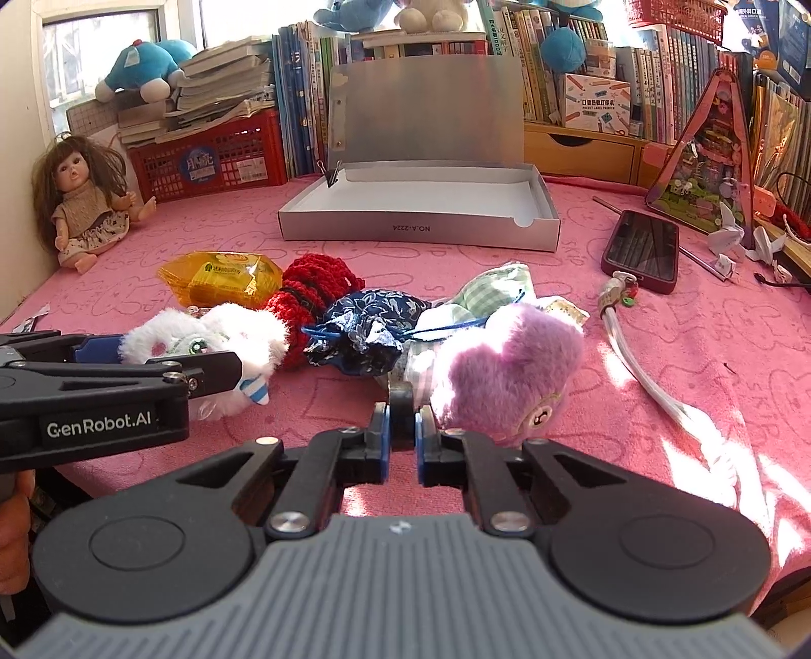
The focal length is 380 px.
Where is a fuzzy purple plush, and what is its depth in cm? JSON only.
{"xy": [502, 376], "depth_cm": 16.8}
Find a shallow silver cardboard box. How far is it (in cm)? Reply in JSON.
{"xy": [426, 136], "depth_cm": 55.4}
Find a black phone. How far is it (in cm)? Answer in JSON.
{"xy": [643, 246], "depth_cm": 33.4}
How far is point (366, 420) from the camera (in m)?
0.209
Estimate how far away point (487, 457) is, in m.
0.082
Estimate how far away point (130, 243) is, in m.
0.492
